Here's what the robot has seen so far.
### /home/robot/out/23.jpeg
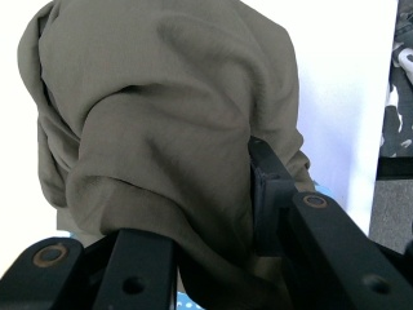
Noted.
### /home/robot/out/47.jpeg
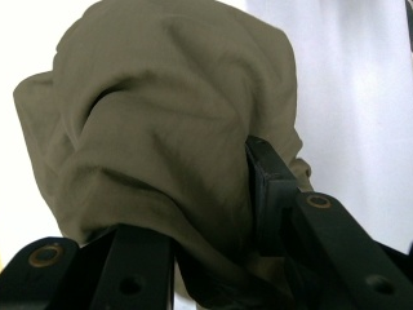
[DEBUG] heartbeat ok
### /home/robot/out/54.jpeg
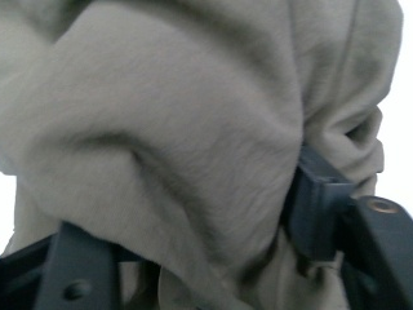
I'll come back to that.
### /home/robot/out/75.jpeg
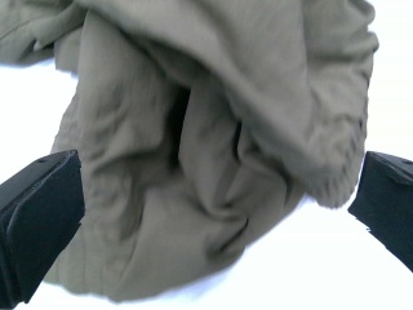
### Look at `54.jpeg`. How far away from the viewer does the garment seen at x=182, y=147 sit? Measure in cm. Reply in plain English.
6.8 cm or so.

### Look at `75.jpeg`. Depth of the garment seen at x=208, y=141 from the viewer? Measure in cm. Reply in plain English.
Close to 14.3 cm.

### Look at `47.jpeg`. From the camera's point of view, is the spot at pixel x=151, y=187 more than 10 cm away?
no

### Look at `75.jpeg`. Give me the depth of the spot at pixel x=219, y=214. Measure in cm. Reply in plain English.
15.0 cm.

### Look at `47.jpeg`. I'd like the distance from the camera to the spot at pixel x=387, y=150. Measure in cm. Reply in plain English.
The depth is 28.2 cm.

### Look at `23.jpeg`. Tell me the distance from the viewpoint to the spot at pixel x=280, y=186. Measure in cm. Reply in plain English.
I'd say 7.9 cm.

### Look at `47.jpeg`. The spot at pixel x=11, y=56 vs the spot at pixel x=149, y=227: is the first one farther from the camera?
yes

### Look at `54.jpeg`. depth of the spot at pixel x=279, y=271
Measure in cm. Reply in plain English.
That's 8.6 cm.

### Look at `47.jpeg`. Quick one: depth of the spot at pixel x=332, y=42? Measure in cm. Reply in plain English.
Around 27.6 cm.

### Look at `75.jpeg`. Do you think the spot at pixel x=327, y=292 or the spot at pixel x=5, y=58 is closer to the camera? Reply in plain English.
Should be the spot at pixel x=327, y=292.

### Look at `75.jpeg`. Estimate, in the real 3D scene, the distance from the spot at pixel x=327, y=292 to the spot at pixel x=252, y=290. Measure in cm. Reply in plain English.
My estimate is 4.4 cm.

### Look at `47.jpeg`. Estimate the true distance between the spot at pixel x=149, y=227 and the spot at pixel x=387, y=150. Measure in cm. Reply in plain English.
About 28.9 cm apart.

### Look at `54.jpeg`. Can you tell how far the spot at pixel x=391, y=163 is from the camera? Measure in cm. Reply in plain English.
17.8 cm, roughly.

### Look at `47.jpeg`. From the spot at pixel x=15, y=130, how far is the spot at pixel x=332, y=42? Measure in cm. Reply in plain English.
Somewhere around 36.1 cm.

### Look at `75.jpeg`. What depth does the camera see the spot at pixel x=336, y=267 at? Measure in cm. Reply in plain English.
The camera is 16.9 cm from the spot at pixel x=336, y=267.

